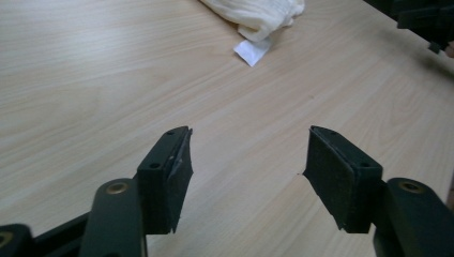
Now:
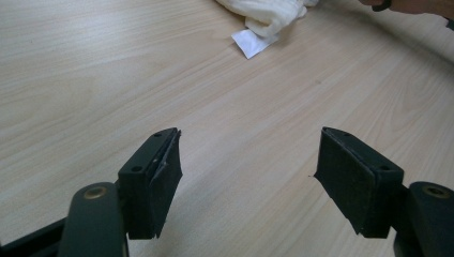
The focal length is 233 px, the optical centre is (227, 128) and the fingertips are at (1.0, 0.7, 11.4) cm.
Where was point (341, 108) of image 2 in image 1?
[332, 121]
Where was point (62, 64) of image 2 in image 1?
[70, 75]
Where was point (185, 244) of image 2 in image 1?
[186, 247]
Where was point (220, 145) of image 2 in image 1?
[219, 153]
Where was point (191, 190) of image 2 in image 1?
[191, 196]
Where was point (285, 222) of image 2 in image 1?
[280, 227]
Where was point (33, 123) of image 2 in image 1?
[43, 130]
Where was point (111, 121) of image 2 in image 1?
[117, 129]
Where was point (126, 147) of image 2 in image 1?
[132, 154]
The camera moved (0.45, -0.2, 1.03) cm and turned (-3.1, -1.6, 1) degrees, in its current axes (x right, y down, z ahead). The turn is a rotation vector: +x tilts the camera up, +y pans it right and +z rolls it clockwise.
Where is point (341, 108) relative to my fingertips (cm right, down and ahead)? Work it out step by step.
Same point in image 1: (332, 121)
Lens distortion: small
Corrected for the turn = (332, 121) rotated by (3.1, 1.6, -1) degrees = (340, 106)
Shift in y = 106 - 108 = -2 px, too small to triangulate
Depth ≈ 21.8 cm
Right of the camera = (x - centre x) · depth / focal length = (341 - 227) · 21.8 / 233 = 10.7 cm
Down from the camera = (y - centre y) · depth / focal length = (108 - 128) · 21.8 / 233 = -1.9 cm
Offset = (right, down, depth) - fingertips = (10.7, -1.9, 21.8) - (1.0, 0.7, 11.4) = (9.7, -2.6, 10.4) cm
Would closing now pinch that exact spot? no
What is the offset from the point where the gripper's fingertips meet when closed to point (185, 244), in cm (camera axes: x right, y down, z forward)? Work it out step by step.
Same point in image 1: (186, 247)
Lens distortion: small
Corrected for the turn = (186, 247) rotated by (3.1, 1.6, -1) degrees = (196, 232)
Shift in y = 232 - 244 = -12 px
Pixels from centre = 232 - 128 = 104 px
Depth = (focal length · move down - pixels from centre · move ahead) / shift = (233 · (-0.2) - 104 · 1.03) / (-12) = (-46.6 - 107.12) / (-12) = -153.72 / (-12) = 12.8 cm
Right of the camera = (x - centre x) · depth / focal length = (185 - 227) · 12.8 / 233 = -2.3 cm
Down from the camera = (y - centre y) · depth / focal length = (244 - 128) · 12.8 / 233 = 6.4 cm
Offset = (right, down, depth) - fingertips = (-2.3, 6.4, 12.8) - (1.0, 0.7, 11.4) = (-3.3, 5.7, 1.4) cm
Would closing now pinch that exact spot? no
